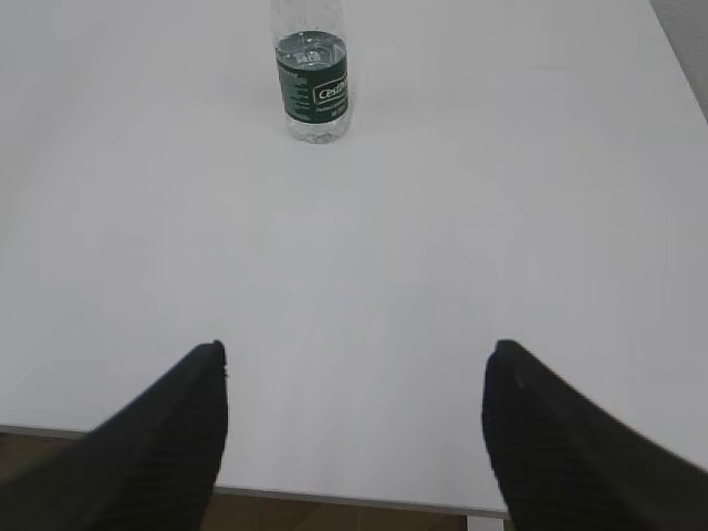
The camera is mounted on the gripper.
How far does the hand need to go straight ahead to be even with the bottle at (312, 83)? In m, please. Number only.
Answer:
0.363
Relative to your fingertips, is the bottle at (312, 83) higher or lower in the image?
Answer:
higher
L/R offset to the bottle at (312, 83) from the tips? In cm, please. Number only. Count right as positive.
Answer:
-2.5
